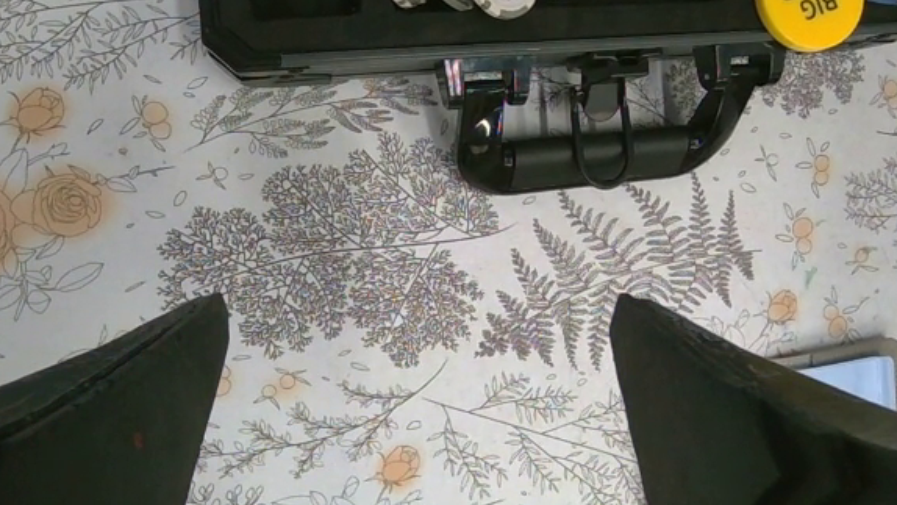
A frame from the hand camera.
Query: What is the current distance between the fingertips and the floral cloth at (36, 182)?
Result: 8.2 inches
